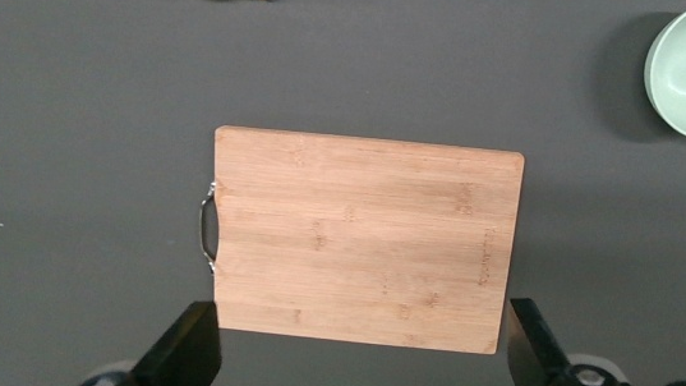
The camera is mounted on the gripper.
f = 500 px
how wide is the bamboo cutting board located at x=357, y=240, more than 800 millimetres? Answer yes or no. No.
